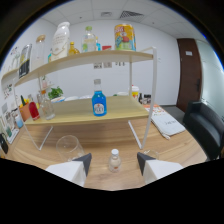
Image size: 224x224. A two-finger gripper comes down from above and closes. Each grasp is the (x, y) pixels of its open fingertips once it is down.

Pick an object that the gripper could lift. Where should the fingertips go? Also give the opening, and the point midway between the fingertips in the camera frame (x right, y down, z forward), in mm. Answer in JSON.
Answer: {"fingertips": [[105, 159], [123, 158]], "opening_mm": 47, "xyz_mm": [6, 126, 212]}

